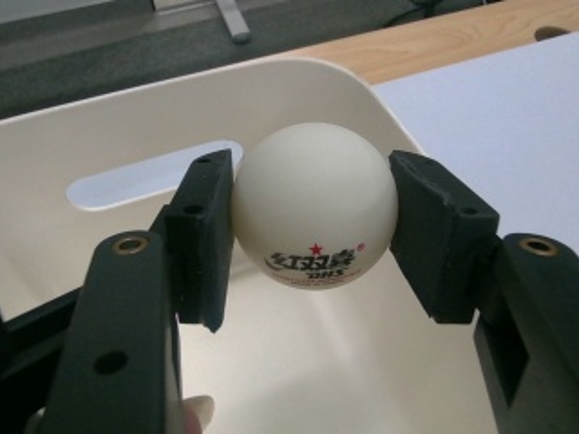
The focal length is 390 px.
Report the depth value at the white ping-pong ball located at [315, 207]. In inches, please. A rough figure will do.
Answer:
4 in
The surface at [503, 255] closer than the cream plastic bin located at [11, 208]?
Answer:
Yes
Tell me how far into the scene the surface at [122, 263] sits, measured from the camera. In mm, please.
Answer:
70 mm
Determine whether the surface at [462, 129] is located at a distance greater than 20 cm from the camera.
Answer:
Yes
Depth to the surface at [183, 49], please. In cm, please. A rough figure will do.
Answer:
140 cm
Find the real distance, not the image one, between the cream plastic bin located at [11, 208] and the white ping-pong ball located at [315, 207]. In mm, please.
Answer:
142 mm
